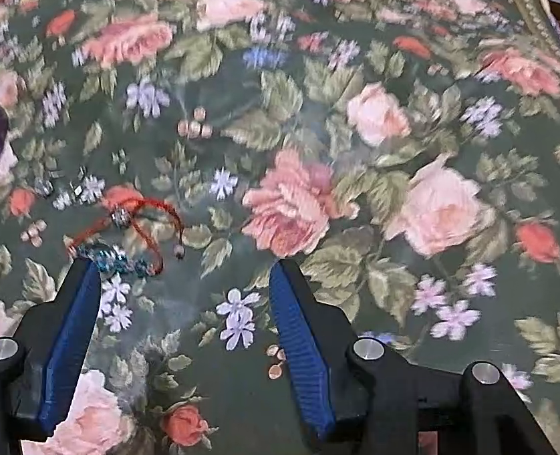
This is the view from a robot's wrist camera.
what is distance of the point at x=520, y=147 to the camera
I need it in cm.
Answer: Roughly 16.6 cm from the viewpoint.
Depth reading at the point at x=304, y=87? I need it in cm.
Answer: The camera is 21.3 cm from the point at x=304, y=87.
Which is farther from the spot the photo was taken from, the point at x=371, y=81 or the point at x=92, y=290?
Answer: The farther one is the point at x=371, y=81.
